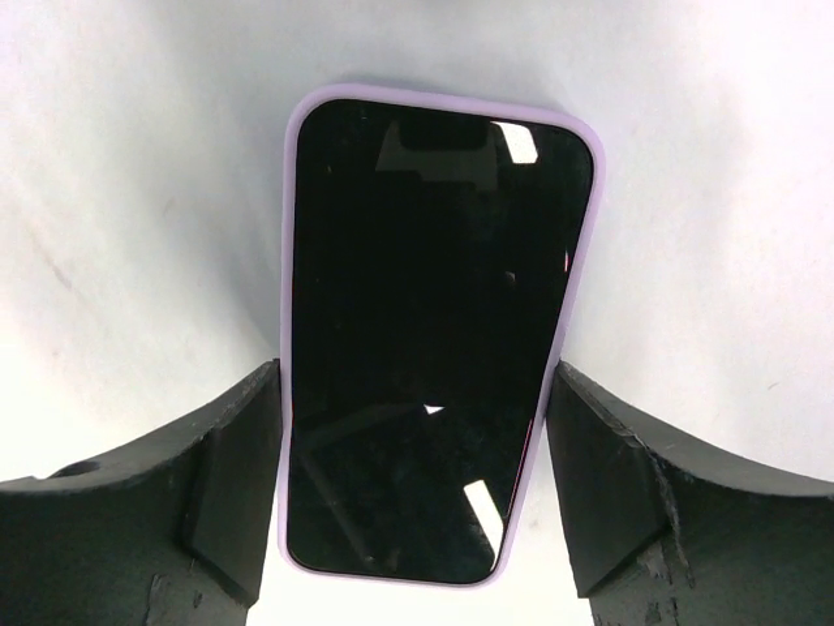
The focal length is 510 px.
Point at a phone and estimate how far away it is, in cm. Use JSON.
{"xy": [438, 211], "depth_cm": 12.4}
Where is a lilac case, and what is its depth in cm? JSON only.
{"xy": [336, 91], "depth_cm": 11.6}
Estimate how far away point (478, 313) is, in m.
0.133
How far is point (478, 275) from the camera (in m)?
0.130
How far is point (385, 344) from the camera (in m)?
0.136
